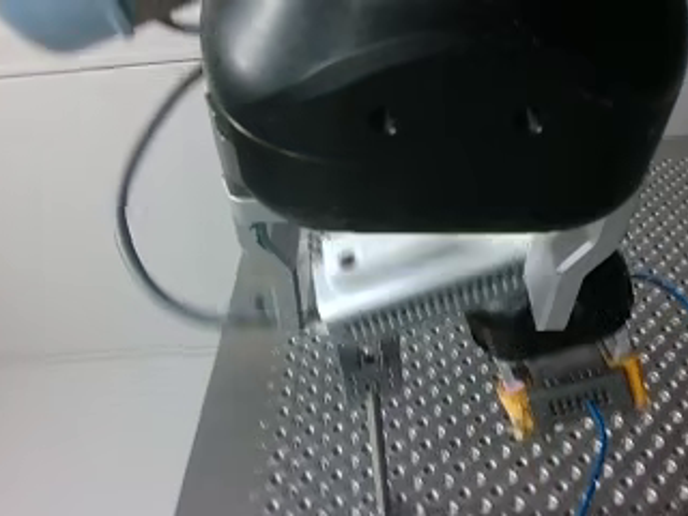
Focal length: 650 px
Prompt: Now find how far the spot at x=33, y=366 is from the spot at x=594, y=396. (in m) Leave out the unit.
Response: 1.58

Prompt: Now find how far the connector at x=566, y=385 is from the spot at x=54, y=332. (in m) Leave out the unit.
Response: 1.49

Prompt: Now find how far the spot at x=540, y=375 is from the spot at x=222, y=280. (in m) Leave out the unit.
Response: 1.20

